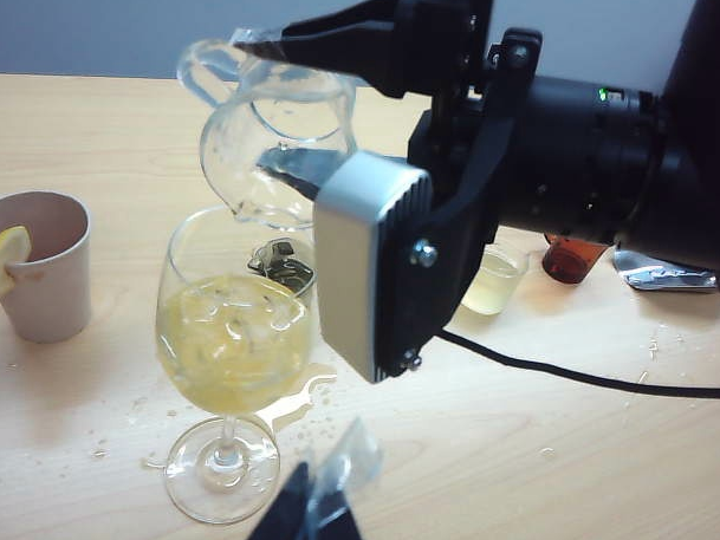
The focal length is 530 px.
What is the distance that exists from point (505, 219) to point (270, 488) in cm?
25.8

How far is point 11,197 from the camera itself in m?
0.38

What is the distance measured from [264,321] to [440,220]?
0.14 meters

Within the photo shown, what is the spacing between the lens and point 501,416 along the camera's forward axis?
0.45m

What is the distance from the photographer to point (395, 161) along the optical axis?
13.7 cm

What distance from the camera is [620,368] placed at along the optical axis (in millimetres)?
520

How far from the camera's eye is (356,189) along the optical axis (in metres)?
0.13

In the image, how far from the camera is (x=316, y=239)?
5.78 inches

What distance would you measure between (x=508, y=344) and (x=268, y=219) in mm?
354

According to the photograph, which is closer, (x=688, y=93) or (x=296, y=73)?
(x=688, y=93)

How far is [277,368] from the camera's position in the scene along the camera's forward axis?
25.4 centimetres

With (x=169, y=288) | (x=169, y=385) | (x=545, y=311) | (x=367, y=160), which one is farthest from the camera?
(x=545, y=311)

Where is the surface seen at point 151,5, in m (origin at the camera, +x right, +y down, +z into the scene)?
(-0.254, -0.323, 0.661)

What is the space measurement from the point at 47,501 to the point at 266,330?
198mm

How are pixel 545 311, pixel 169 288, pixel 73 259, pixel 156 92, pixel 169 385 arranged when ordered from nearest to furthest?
pixel 169 288
pixel 73 259
pixel 169 385
pixel 545 311
pixel 156 92

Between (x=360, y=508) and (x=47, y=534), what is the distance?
190 millimetres

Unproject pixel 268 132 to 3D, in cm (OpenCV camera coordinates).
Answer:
(-3.4, -5.1, 19.9)

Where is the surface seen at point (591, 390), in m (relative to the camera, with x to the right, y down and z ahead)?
(0.211, 0.110, 0.489)

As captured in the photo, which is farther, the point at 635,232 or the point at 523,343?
the point at 523,343

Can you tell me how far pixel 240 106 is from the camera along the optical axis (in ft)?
0.65

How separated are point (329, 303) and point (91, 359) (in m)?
0.32

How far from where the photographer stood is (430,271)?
0.15 metres

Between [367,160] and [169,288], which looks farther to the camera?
[169,288]
